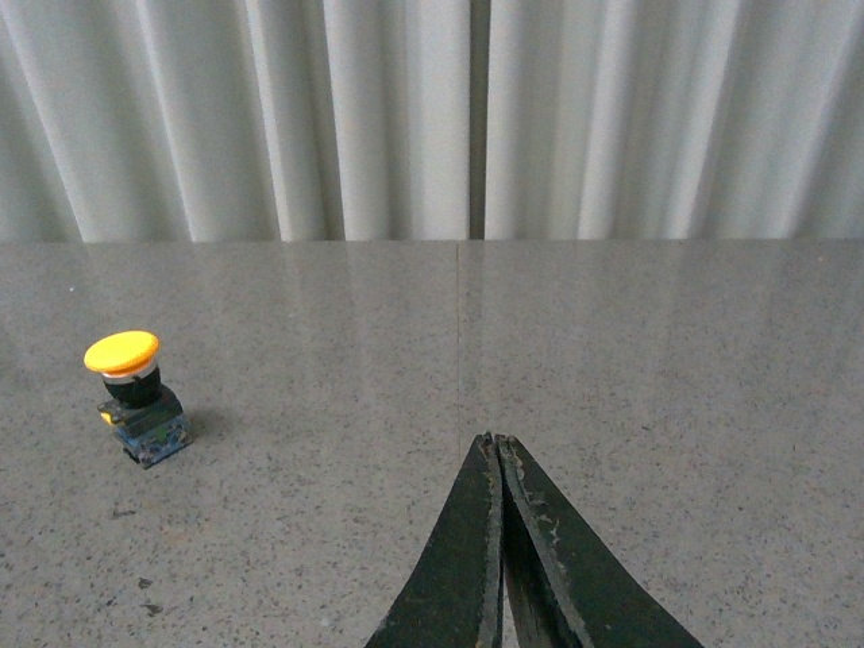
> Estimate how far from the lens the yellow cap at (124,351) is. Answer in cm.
It's roughly 30.5 cm from the lens.
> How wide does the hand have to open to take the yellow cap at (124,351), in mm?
I'd put it at 36 mm.
